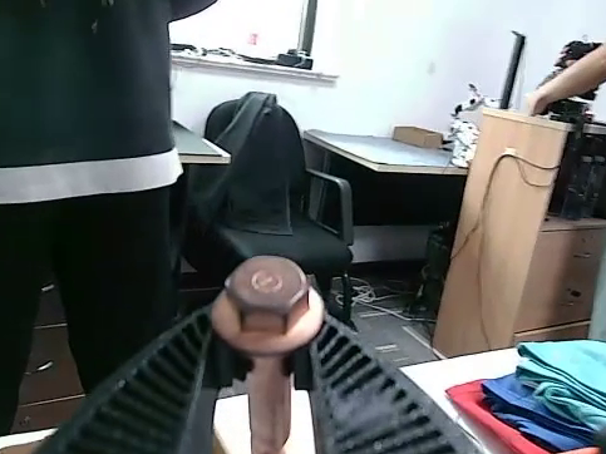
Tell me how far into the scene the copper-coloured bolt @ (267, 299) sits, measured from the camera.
114 mm.

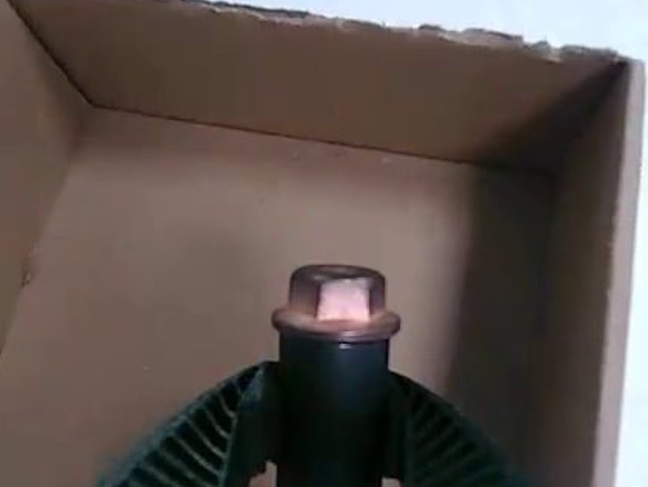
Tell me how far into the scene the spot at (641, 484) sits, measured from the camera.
167 mm.

